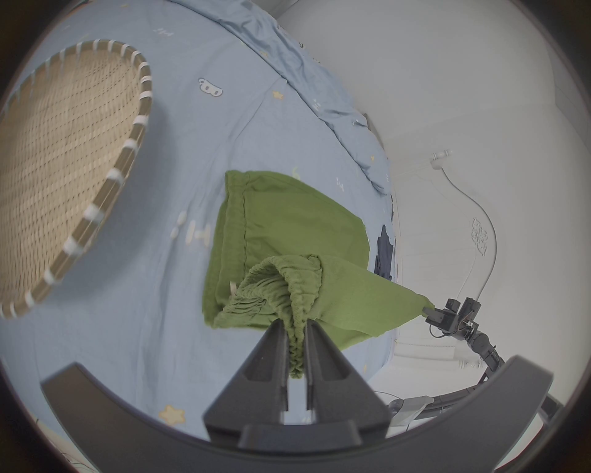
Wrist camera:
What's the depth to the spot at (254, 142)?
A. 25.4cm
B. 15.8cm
A
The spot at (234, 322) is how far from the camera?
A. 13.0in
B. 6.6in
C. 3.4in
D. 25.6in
B
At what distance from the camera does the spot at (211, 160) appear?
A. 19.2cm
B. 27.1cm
A
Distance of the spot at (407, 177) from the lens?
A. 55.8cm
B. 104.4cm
B
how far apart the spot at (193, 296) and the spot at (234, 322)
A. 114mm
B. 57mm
B
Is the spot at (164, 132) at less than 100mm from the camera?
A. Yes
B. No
B
